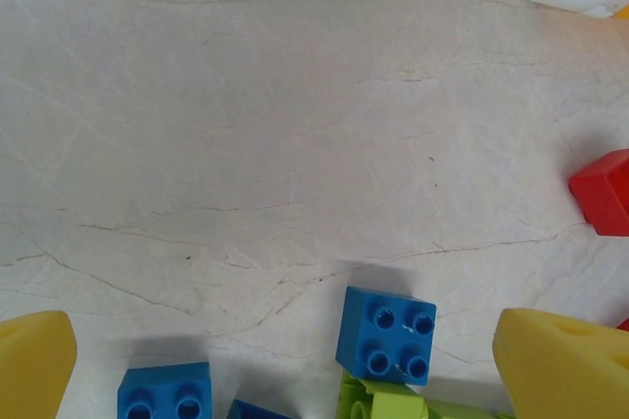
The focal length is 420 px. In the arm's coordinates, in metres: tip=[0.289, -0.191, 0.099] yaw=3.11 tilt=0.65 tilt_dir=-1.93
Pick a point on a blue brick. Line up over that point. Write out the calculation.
Blue brick: at (249, 413)
Going straight down, the gripper lands at: (235, 291)
Error right in the image: about 0.002 m
Error up in the image: about -0.042 m
Image right, in the arm's axes = (cos(yaw), sin(yaw)) = (cos(3.11), sin(3.11)) = (-1.000, 0.032)
Image up, in the arm's axes = (-sin(yaw), cos(yaw)) = (-0.032, -1.000)
Move = error right * image right + error up * image up = 0.002 * (-1.000, 0.032) + (-0.042) * (-0.032, -1.000) = (-0.001, 0.042) m
New position = tip + move = (0.289, -0.191) + (-0.001, 0.042) = (0.288, -0.149) m
Length of the move = sqrt((-0.001)^2 + 0.042^2) = 0.042 m
Lined up already (within 0.02 m)? 0.042 >= 0.02, so no
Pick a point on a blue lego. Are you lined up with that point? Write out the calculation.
Blue lego: at (387, 328)
Going straight down, the gripper lands at: (235, 291)
Error right in the image: about 0.053 m
Error up in the image: about -0.012 m
Image right, in the arm's axes = (cos(yaw), sin(yaw)) = (cos(3.11), sin(3.11)) = (-1.000, 0.032)
Image up, in the arm's axes = (-sin(yaw), cos(yaw)) = (-0.032, -1.000)
Move = error right * image right + error up * image up = 0.053 * (-1.000, 0.032) + (-0.012) * (-0.032, -1.000) = (-0.053, 0.014) m
New position = tip + move = (0.289, -0.191) + (-0.053, 0.014) = (0.236, -0.177) m
Length of the move = sqrt((-0.053)^2 + 0.014^2) = 0.055 m
Lined up (within 0.02 m)? 0.055 >= 0.02, so no
